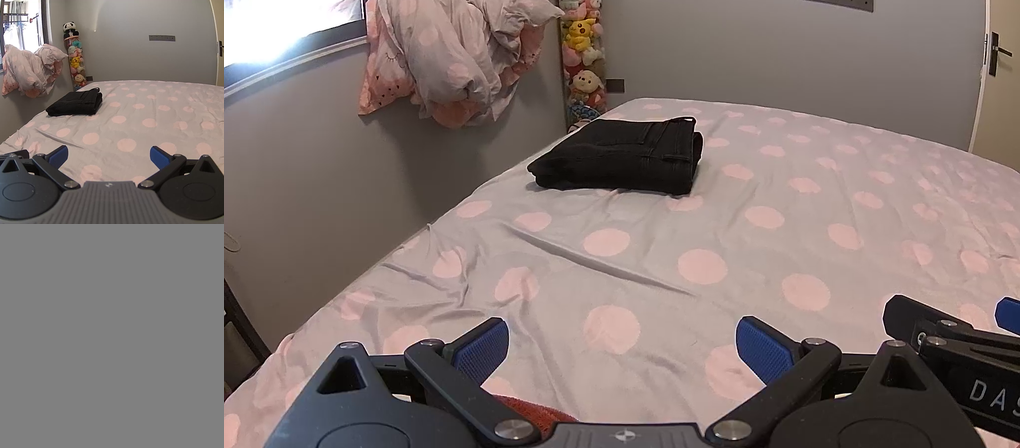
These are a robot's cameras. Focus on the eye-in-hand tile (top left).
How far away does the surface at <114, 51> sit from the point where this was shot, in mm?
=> 1999 mm
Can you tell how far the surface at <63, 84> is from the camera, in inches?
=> 81.7 in
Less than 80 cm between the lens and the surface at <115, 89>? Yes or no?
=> no
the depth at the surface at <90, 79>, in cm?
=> 236.5 cm
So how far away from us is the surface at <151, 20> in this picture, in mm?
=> 1595 mm
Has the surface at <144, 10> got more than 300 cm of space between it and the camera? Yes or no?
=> no
